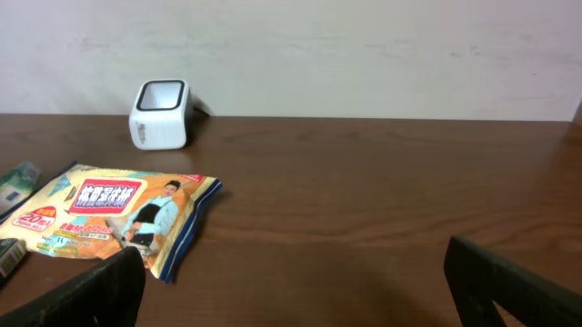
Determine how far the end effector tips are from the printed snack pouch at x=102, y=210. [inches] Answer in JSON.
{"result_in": 11.4}

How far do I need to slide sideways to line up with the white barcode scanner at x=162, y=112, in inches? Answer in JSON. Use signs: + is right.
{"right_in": -8.0}

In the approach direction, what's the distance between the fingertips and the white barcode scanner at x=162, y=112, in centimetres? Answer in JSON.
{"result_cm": 38.7}

